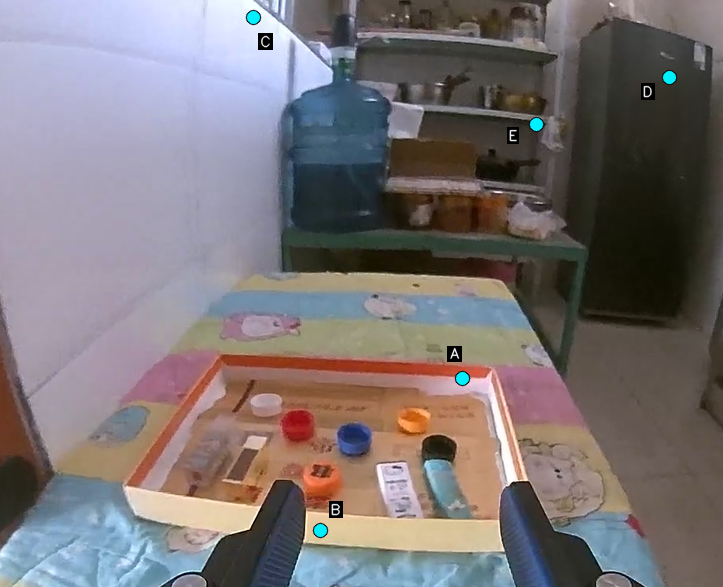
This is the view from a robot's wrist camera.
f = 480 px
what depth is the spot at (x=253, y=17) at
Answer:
34.4 inches from the camera.
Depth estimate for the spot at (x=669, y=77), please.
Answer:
About 68.0 inches from the camera.
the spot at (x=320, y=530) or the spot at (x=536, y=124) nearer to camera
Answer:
The spot at (x=320, y=530), it seems.
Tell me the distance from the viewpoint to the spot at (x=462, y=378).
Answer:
Estimated at 19.6 inches.
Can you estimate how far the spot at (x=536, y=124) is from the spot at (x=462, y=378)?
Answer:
My estimate is 87.2 inches.
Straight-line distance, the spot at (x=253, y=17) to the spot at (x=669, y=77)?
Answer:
Somewhere around 73.3 inches.
